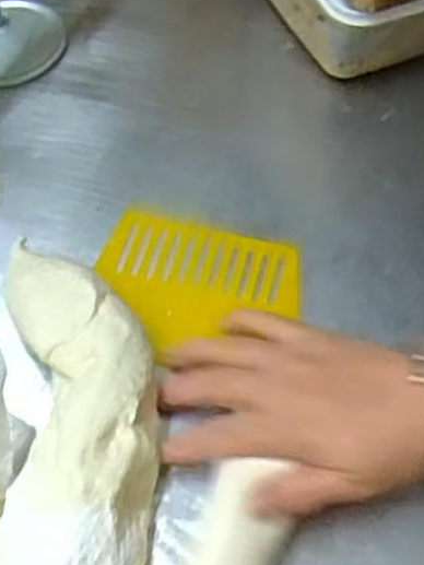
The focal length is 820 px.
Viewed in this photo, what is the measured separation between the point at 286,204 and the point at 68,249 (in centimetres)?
15.4

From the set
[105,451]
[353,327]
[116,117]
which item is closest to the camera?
[105,451]

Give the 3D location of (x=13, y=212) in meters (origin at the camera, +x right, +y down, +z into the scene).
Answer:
(-0.137, -0.048, 0.552)

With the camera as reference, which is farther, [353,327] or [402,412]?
[353,327]

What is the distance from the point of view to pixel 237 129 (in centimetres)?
60.2

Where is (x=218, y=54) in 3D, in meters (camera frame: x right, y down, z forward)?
(0.004, -0.179, 0.637)

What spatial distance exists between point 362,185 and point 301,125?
0.208 feet

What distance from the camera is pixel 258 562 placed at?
423 millimetres

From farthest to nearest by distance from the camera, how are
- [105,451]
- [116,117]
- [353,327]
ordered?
[116,117] > [353,327] > [105,451]

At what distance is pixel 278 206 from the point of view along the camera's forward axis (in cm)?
57.7

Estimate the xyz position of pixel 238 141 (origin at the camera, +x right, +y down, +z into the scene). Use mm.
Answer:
(19, -103, 596)

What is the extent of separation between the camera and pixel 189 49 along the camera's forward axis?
0.64 meters

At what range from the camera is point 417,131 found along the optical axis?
0.61 m

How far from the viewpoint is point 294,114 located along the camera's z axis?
0.61 meters

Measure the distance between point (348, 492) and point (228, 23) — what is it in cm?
39.5

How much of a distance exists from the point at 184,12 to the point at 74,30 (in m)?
0.09

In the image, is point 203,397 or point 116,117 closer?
point 203,397

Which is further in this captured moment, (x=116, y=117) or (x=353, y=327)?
(x=116, y=117)

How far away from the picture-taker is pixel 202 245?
1.793ft

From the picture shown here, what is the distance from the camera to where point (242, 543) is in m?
0.43

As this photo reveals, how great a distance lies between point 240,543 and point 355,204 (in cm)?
25.6

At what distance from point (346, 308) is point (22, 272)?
0.21 m

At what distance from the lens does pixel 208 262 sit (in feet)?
1.78
